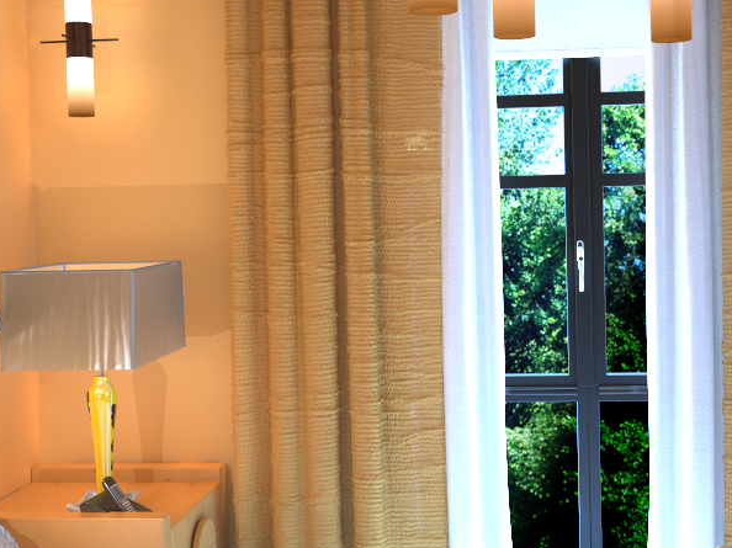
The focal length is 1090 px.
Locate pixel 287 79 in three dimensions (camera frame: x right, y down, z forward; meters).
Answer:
(-0.26, -0.66, 3.69)

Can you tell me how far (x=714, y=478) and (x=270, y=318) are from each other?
1577mm

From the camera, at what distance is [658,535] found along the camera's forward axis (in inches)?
146

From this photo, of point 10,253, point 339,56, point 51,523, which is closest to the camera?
point 51,523

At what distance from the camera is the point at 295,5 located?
11.9ft

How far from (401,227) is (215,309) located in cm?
77

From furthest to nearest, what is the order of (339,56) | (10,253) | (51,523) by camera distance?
(10,253) → (339,56) → (51,523)

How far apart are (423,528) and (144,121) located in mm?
1746

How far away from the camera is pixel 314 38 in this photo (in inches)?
143

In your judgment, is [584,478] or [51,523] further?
[584,478]

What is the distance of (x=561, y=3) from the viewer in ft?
12.9

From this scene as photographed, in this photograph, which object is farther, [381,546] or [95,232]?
[95,232]

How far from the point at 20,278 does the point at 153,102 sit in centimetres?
92

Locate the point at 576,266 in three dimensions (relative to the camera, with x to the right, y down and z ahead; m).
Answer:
(0.78, -0.03, 4.00)

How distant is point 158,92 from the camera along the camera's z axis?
3948mm

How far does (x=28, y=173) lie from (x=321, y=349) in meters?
1.28

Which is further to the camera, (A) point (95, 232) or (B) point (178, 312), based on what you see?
(A) point (95, 232)

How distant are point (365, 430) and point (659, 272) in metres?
1.13

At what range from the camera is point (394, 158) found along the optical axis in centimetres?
368

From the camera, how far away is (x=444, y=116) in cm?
366

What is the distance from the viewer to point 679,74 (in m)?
3.55

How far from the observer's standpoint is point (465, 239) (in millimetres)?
3671

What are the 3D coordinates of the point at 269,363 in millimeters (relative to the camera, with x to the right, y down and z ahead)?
(-329, 306, 3774)
